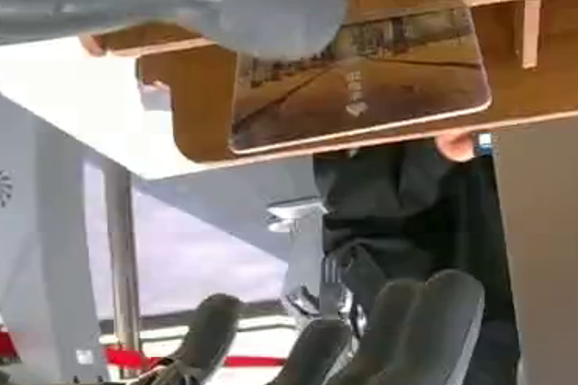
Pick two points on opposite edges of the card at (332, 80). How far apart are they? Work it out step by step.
Real span ≈ 5.5 cm
Edge pixels: (233, 99), (481, 53)
Span in the image = √((481 − 233)² + (99 − 53)²) = 252 px
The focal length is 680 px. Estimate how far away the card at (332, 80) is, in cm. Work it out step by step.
Depth = focal length × real span / span in the image = 680 × 5.5 / 252 = 14.8 cm
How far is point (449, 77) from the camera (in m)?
0.140
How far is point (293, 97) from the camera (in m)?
0.147
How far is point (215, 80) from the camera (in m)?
0.186
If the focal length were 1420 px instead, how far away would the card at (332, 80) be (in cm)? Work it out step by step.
Depth = focal length × real span / span in the image = 1420 × 5.5 / 252 = 31.0 cm
